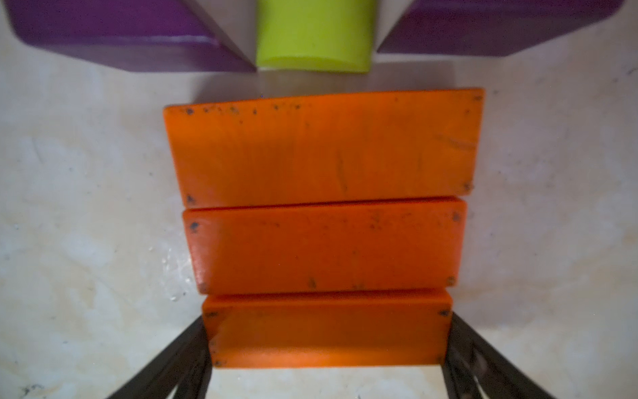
depth from camera for the lime-green stub at (314, 31)
Give it in cm. No need to be exact. Answer in a sentence.
Answer: That's 6 cm.
depth from camera for pixel (559, 194)
Give it in cm. No need to be exact. Answer in a sentence.
Answer: That's 9 cm.
depth from camera for pixel (120, 293)
Give it in cm. No need to be exact. Answer in a sentence.
Answer: That's 10 cm.
depth from camera for pixel (236, 72)
Give it in cm. No need to be exact. Answer in a sentence.
Answer: That's 7 cm.
